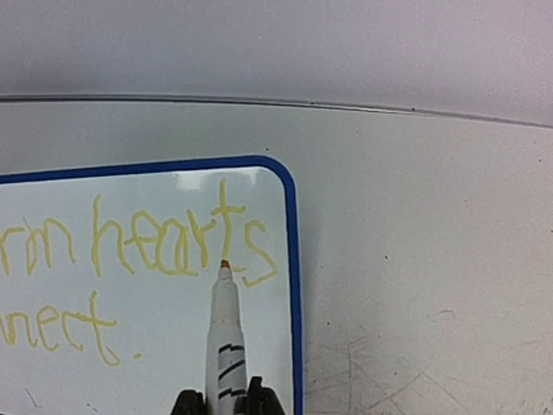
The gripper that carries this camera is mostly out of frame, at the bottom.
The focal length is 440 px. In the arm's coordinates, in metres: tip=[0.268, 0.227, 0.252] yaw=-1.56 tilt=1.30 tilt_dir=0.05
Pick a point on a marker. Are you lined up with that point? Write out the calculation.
Marker: at (226, 374)
Where the gripper would land if lowered vertically: (234, 406)
Error right in the image ≈ 0.000 m
Error up in the image ≈ 0.004 m
Image right, in the arm's axes = (cos(yaw), sin(yaw)) = (cos(-1.56), sin(-1.56)) = (0.011, -1.000)
Image up, in the arm's axes = (-sin(yaw), cos(yaw)) = (1.000, 0.011)
Move = error right * image right + error up * image up = 0.000 * (0.011, -1.000) + 0.004 * (1.000, 0.011) = (0.004, 0.000) m
Target = tip + move = (0.268, 0.227) + (0.004, 0.000) = (0.272, 0.227) m
Length of the move = sqrt(0.004^2 + 0.000^2) = 0.004 m
Lined up (within 0.02 m)? 0.004 < 0.02, so yes
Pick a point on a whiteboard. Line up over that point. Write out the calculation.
Whiteboard: at (68, 280)
Where the gripper would land if lowered vertically: (234, 406)
Error right in the image ≈ -0.125 m
Error up in the image ≈ 0.131 m
Image right, in the arm's axes = (cos(yaw), sin(yaw)) = (cos(-1.56), sin(-1.56)) = (0.011, -1.000)
Image up, in the arm's axes = (-sin(yaw), cos(yaw)) = (1.000, 0.011)
Move = error right * image right + error up * image up = -0.125 * (0.011, -1.000) + 0.131 * (1.000, 0.011) = (0.130, 0.126) m
Target = tip + move = (0.268, 0.227) + (0.130, 0.126) = (0.398, 0.353) m
Length of the move = sqrt(0.130^2 + 0.126^2) = 0.181 m
Lined up already (within 0.02 m)? 0.181 >= 0.02, so no
